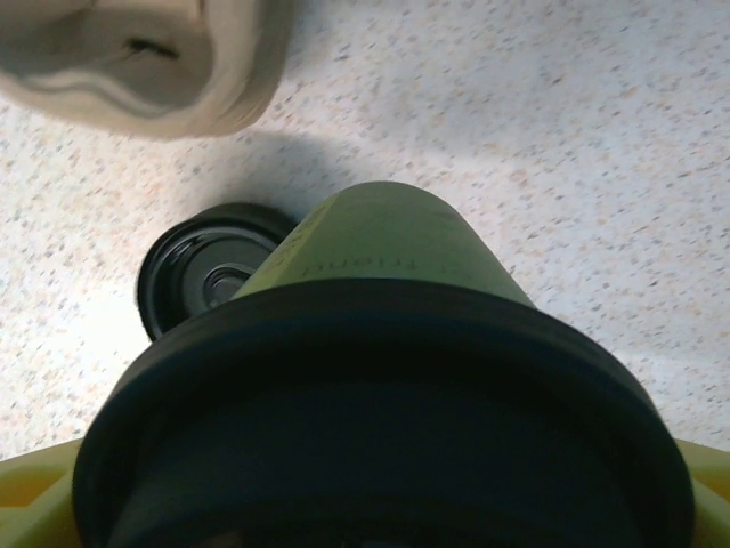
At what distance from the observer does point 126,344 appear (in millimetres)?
289

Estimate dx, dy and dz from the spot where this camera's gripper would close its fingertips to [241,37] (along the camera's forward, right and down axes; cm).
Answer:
(5.0, -4.2, -11.3)

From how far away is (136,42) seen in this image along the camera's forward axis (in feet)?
0.585

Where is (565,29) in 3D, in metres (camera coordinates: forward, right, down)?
(0.224, 0.101, -0.127)

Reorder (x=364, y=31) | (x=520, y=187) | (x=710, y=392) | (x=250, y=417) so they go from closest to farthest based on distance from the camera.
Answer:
(x=250, y=417) < (x=364, y=31) < (x=520, y=187) < (x=710, y=392)

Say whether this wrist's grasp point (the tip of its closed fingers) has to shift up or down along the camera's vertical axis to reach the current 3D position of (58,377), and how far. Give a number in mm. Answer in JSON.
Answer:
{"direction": "down", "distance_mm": 32}

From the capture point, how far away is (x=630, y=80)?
0.758ft

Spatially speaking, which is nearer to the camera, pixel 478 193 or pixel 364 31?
pixel 364 31

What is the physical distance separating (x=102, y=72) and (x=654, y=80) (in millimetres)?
256

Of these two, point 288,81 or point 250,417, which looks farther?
point 288,81

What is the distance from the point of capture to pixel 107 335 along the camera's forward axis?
28.7 cm

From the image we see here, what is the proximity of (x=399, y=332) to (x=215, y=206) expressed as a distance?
8.19 inches

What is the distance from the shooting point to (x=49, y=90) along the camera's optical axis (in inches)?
5.90

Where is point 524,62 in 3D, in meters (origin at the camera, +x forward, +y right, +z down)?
(0.230, 0.082, -0.112)

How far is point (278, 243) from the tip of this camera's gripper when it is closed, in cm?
13.3

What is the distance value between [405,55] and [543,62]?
72mm

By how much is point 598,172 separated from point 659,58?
0.203 feet

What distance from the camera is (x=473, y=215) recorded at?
0.840ft

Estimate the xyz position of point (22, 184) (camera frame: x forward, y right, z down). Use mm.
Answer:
(258, -201, -55)

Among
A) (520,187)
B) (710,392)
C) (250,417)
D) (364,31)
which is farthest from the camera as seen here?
(710,392)

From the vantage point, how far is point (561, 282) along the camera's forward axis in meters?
0.267

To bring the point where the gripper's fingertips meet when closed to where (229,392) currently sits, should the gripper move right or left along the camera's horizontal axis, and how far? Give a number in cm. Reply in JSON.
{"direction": "left", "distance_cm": 1.9}

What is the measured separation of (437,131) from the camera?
24.2cm

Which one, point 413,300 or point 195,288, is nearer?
point 413,300

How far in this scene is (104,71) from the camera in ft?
0.502

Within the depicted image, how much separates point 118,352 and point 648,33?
0.358 m

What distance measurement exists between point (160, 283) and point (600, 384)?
0.207 meters
